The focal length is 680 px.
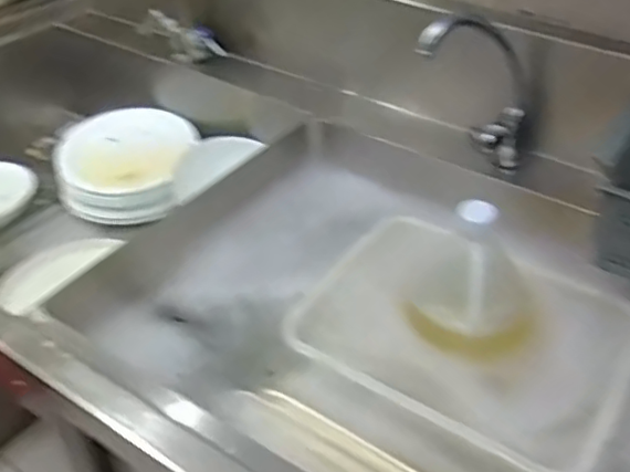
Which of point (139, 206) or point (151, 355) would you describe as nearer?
point (151, 355)

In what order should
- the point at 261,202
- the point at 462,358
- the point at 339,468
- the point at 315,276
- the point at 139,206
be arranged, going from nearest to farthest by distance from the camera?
the point at 339,468 → the point at 462,358 → the point at 315,276 → the point at 261,202 → the point at 139,206

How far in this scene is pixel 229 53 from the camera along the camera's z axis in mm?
1116

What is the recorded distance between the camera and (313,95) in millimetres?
1048

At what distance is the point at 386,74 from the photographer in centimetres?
103.3

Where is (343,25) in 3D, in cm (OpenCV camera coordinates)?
(4.3, -31.8, 101.3)

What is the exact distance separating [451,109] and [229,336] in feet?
1.555

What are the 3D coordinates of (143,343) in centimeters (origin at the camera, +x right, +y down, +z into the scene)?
(-20.4, 12.7, 83.1)

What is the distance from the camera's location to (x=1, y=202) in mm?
1151

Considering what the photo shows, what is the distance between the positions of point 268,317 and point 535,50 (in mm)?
483

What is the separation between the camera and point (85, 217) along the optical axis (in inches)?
45.39

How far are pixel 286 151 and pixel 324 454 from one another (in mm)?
479

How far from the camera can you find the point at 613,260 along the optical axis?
74.2cm

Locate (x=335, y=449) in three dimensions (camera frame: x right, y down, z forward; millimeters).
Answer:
(22, 220, 712)

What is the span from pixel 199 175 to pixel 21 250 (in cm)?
29.1

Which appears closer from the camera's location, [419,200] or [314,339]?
[314,339]

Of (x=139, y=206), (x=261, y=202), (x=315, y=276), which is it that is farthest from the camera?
(x=139, y=206)

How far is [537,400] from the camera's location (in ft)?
2.457

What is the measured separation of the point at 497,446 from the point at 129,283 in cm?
49.9

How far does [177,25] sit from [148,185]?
11.23 inches

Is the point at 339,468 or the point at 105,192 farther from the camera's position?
the point at 105,192

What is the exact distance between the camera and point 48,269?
1.047 m

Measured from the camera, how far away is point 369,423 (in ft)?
2.457
